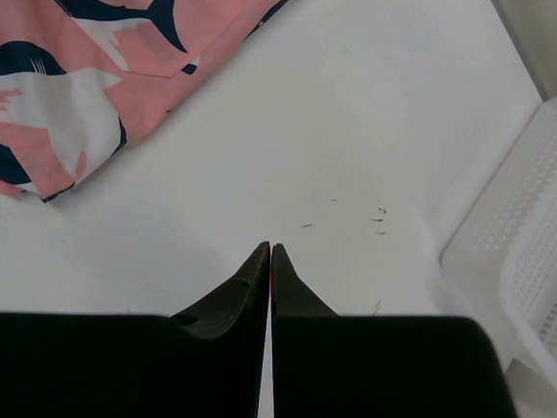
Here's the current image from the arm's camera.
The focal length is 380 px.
From the viewpoint of this shot, is the spot at [232, 304] under 5 cm away? Write 1 for yes and 0 for no.

0

From the viewpoint of this shot, is the spot at [460, 330] under 6 cm away? Write 1 for yes and 0 for no.

1

From the viewpoint of this shot, is the spot at [220, 252] under 40 cm away? Write 1 for yes and 0 for no.

1

From the viewpoint of this shot, is the spot at [340, 240] under 50 cm away? Write 1 for yes and 0 for no.

1

